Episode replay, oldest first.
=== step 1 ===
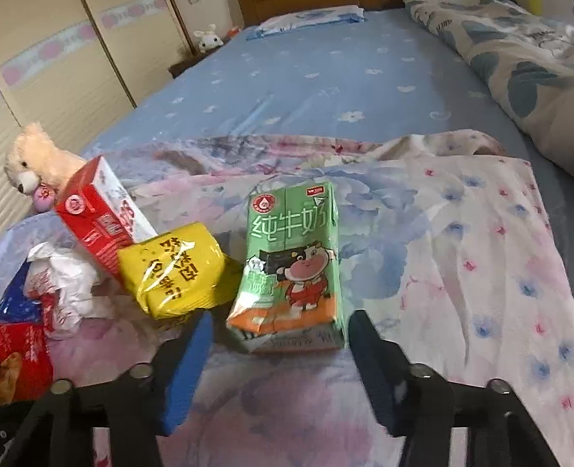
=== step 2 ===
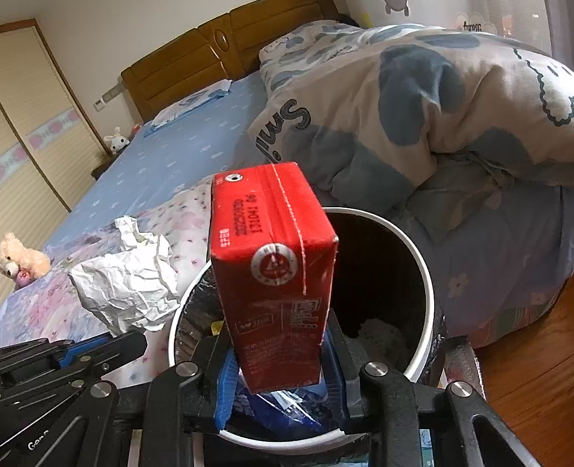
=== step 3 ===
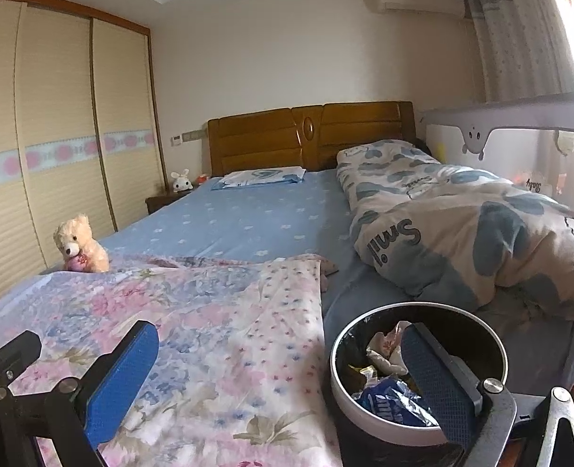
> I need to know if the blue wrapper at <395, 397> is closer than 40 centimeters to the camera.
Yes.
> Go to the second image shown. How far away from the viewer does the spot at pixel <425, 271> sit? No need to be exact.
17 centimeters, roughly.
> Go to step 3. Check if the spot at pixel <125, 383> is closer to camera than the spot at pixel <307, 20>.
Yes.
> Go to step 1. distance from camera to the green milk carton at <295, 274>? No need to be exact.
It's roughly 13 centimeters from the lens.
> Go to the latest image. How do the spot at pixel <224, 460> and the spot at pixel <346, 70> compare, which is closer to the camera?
The closer one is the spot at pixel <224, 460>.
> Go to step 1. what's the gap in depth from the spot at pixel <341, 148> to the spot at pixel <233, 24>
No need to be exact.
143 centimeters, approximately.
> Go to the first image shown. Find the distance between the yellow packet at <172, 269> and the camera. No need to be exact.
Depth: 13 centimeters.
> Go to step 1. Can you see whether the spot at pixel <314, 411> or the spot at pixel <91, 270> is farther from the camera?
The spot at pixel <91, 270>, it's more distant.
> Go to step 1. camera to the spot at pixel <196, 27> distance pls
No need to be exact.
185 centimeters or so.
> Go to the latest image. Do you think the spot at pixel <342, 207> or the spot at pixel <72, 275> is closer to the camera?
The spot at pixel <72, 275> is nearer the lens.
